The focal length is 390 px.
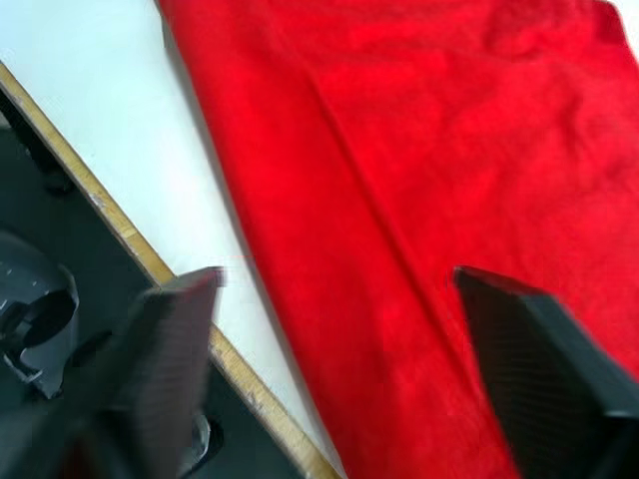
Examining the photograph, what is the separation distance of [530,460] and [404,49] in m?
0.200

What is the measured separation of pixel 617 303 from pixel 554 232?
0.123ft

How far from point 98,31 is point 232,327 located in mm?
160

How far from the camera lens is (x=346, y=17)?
0.211 metres

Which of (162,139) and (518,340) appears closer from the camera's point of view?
(518,340)

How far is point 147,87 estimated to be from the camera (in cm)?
17.6

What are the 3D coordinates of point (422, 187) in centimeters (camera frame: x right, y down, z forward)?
(4.7, -2.3, 17.4)

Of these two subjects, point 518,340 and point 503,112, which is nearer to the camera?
point 518,340

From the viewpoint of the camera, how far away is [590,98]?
0.227 m

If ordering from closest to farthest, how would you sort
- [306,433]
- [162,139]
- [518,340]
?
[518,340]
[306,433]
[162,139]

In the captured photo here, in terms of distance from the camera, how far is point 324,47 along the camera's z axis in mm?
197

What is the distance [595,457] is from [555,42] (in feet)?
0.892

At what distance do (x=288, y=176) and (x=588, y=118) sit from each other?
0.587 ft

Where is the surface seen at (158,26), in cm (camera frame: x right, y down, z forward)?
(-7.9, -10.5, 19.2)

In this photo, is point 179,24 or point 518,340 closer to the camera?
point 518,340

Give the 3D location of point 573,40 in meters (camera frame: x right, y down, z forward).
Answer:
(0.170, -0.131, 0.254)

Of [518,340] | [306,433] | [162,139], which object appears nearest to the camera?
[518,340]

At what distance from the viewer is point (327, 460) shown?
0.119 meters

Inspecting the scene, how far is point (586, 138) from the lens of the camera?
0.208 metres

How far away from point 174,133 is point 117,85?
0.038 m

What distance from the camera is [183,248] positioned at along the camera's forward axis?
0.145 metres

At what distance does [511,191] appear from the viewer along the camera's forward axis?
18.1cm

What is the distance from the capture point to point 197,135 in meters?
0.169
